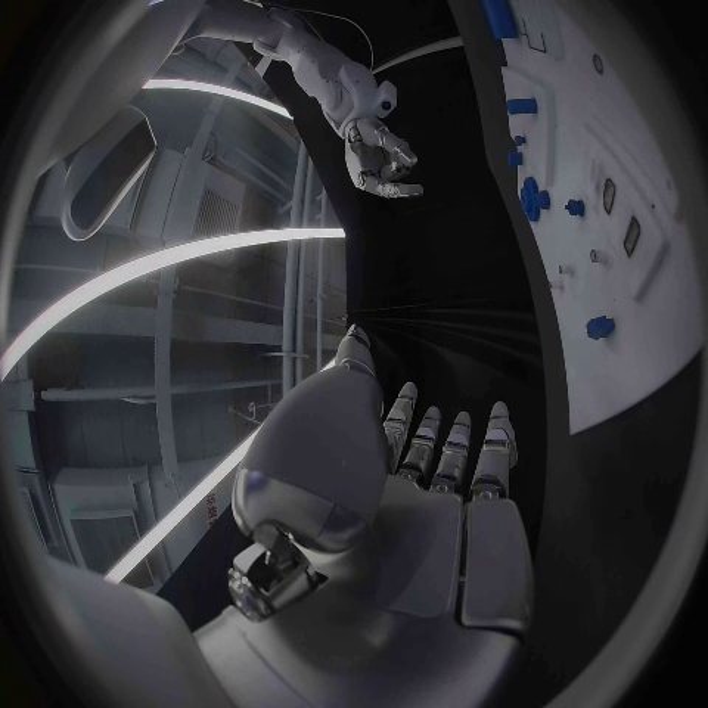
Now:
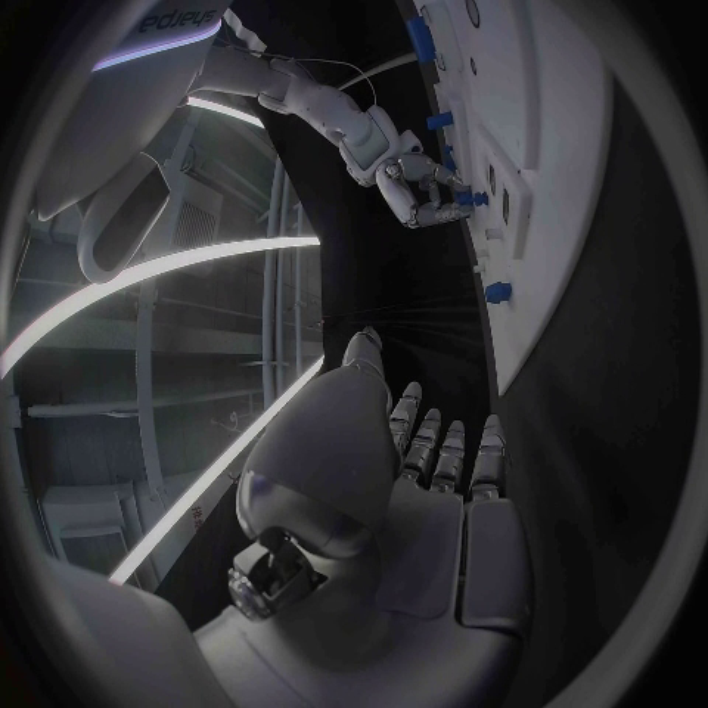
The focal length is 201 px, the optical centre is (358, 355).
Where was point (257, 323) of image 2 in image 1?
[279, 314]
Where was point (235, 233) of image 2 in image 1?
[257, 223]
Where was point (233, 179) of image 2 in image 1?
[256, 168]
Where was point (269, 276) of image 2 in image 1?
[291, 267]
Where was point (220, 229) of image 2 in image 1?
[242, 218]
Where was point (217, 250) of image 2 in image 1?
[239, 238]
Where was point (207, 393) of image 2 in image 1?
[226, 382]
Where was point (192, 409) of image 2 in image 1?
[210, 397]
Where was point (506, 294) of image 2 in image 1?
[607, 331]
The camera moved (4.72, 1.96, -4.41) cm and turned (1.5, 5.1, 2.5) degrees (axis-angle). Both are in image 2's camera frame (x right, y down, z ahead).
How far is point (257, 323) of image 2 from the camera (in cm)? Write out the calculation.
Match in image 1: (279, 314)
Lens distortion: too large to triangulate
Estimated depth ≈ 224.1 cm
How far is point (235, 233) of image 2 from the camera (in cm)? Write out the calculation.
Match in image 1: (257, 223)
Lens distortion: too large to triangulate
Estimated depth ≈ 215.6 cm
